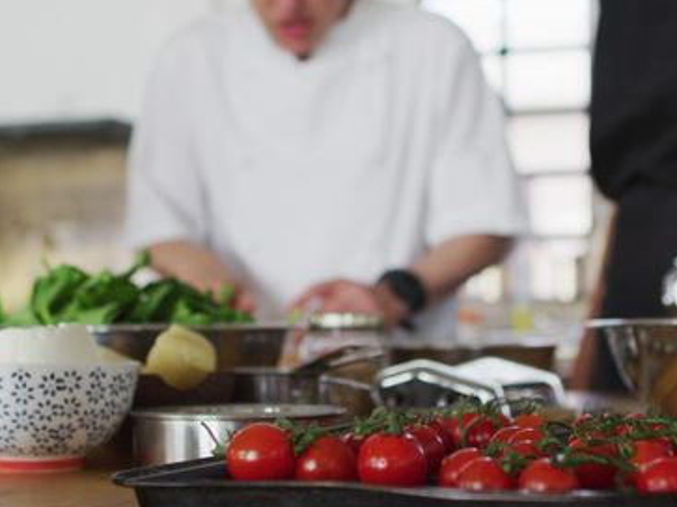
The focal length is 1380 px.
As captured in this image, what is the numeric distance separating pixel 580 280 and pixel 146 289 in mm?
5279

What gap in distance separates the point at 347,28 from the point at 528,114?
4.59 m

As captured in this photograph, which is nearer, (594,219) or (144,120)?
(144,120)

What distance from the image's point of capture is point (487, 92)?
228 cm

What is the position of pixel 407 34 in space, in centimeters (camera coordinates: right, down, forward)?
(11, -36, 224)

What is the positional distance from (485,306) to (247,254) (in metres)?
4.26

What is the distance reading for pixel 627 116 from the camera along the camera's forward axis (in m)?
1.81

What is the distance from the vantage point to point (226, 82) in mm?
2308

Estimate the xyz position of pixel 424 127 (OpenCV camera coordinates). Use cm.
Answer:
(14, -20, 224)

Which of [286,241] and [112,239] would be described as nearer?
[286,241]

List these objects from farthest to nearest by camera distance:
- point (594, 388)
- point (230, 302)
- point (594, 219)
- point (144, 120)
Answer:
point (594, 219) → point (144, 120) → point (594, 388) → point (230, 302)

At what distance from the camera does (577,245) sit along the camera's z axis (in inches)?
260

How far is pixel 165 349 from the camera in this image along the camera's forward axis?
1115mm

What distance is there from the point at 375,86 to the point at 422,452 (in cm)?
159

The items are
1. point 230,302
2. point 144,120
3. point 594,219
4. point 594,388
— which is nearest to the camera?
point 230,302

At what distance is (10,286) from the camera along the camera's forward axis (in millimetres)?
6512

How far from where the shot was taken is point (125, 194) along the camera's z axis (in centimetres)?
637

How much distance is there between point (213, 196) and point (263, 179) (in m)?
0.11

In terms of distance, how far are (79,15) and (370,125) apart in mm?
5205

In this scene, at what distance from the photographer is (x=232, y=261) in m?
2.28

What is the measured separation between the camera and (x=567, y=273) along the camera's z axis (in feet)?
21.4

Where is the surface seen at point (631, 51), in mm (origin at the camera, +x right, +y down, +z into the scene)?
(400, -277, 1865)

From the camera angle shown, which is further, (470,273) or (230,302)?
(470,273)
